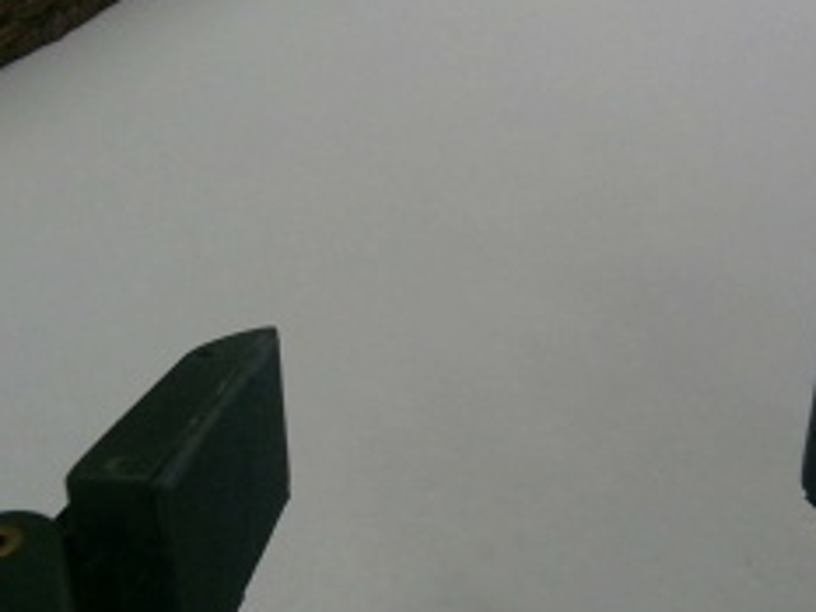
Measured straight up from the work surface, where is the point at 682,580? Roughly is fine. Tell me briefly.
It's 0 cm up.

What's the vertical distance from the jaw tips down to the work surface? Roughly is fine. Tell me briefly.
The tips are 9 cm up.

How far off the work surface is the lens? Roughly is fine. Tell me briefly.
The camera is at 18 cm.

